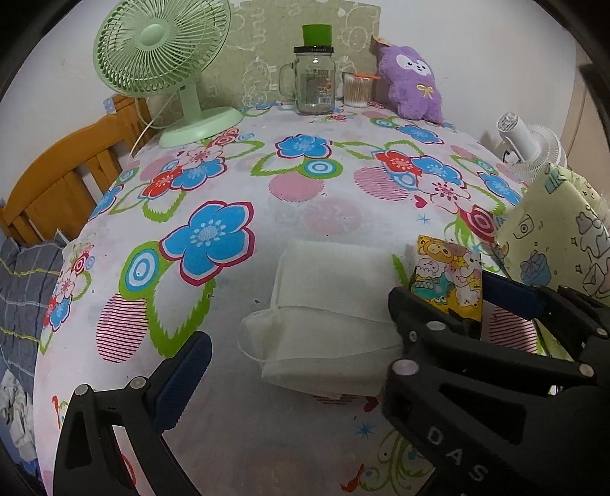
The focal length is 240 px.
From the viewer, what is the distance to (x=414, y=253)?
0.16m

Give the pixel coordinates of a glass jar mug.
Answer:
[315,84]

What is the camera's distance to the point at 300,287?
118 mm

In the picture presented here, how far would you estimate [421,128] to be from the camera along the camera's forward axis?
349 millimetres

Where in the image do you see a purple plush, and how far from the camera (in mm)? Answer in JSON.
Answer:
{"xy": [414, 86], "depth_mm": 338}

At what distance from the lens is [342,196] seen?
204mm

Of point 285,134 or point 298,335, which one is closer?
point 298,335

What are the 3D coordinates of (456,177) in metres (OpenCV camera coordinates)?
(0.187, -0.113, 0.236)

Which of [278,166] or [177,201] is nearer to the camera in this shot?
[177,201]

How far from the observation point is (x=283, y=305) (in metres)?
0.11

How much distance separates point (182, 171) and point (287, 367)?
10.98 inches

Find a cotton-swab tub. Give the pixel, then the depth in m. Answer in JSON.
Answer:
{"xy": [357, 90], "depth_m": 0.386}

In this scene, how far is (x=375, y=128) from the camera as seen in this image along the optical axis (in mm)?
325

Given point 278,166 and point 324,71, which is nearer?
point 278,166

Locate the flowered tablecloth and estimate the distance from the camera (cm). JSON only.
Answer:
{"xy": [305, 214], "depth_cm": 19.0}

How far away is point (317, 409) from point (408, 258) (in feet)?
0.39

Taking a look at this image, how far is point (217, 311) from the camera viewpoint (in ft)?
0.45

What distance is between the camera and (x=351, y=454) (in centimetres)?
8.7

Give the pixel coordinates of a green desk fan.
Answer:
(164,61)

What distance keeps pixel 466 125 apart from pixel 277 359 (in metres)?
0.85

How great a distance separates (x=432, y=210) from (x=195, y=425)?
24.7cm

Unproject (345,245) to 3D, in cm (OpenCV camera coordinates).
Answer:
(2.3, -1.3, 14.1)

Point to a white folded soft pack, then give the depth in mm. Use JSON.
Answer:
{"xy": [328, 305], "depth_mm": 111}
